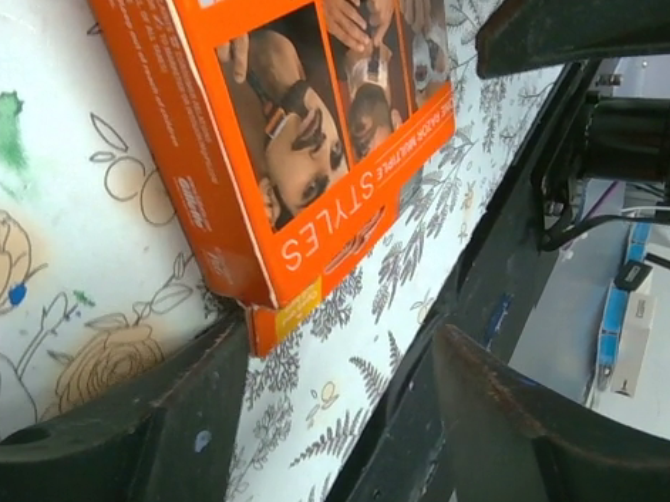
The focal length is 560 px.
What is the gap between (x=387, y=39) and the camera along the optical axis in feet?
0.470

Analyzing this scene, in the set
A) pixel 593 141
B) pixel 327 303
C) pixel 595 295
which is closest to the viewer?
pixel 327 303

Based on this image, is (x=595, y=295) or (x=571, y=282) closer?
(x=571, y=282)

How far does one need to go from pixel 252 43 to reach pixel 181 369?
63mm

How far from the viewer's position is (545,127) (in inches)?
14.71

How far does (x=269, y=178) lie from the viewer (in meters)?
0.116

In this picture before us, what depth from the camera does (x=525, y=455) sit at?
0.074m

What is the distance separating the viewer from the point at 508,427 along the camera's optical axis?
0.081 m

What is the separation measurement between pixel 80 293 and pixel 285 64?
6.2 centimetres

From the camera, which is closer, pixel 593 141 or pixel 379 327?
pixel 379 327

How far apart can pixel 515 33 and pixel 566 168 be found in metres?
0.287

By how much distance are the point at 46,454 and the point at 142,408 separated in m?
0.027

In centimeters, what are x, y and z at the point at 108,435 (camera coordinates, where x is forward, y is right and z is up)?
(7.3, -3.0, -2.4)

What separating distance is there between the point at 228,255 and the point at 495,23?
0.085 m

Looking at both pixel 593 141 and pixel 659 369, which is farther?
pixel 659 369

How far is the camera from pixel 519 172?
35.0cm

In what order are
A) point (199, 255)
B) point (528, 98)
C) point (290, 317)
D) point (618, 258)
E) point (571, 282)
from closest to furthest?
point (199, 255)
point (290, 317)
point (528, 98)
point (571, 282)
point (618, 258)

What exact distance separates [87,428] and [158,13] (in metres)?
0.067

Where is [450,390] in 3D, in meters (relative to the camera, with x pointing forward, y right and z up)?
(0.124, 0.026, -0.031)

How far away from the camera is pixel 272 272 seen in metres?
0.122

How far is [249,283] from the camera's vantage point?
125 mm

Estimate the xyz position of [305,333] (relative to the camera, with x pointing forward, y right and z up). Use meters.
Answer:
(0.181, -0.010, -0.027)

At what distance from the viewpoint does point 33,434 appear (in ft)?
0.244
